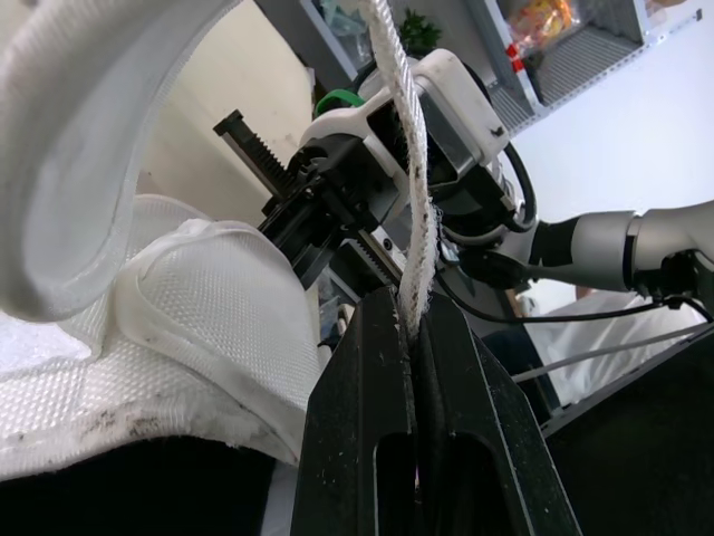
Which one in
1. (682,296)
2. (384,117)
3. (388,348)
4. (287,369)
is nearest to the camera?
(388,348)

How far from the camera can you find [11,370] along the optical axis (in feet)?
0.253

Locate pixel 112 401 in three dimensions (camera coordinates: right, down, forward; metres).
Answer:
(-0.042, 0.023, 0.074)

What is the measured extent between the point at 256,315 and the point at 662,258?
0.297 meters

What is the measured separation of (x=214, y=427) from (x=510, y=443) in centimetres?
4.9

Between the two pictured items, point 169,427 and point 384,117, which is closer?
point 169,427

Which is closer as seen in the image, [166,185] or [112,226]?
[112,226]

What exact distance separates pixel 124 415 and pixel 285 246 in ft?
0.364

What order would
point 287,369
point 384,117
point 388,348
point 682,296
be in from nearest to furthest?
1. point 388,348
2. point 287,369
3. point 384,117
4. point 682,296

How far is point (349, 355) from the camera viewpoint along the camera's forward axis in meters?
0.072

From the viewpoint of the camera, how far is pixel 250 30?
473 mm

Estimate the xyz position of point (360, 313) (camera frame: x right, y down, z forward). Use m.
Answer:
(0.000, 0.008, 0.079)

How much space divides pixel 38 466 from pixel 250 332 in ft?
0.143

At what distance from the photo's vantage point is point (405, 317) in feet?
0.259

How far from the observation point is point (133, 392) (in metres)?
0.075

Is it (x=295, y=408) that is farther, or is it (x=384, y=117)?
(x=384, y=117)

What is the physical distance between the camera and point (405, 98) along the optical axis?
0.235ft

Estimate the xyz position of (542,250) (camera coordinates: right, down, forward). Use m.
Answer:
(0.141, -0.013, 0.340)

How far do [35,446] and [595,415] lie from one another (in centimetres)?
26.7

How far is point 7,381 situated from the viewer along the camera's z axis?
0.076 metres

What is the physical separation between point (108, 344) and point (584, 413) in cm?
26.2

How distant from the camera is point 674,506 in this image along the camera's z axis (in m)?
0.201

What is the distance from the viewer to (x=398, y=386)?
0.208ft
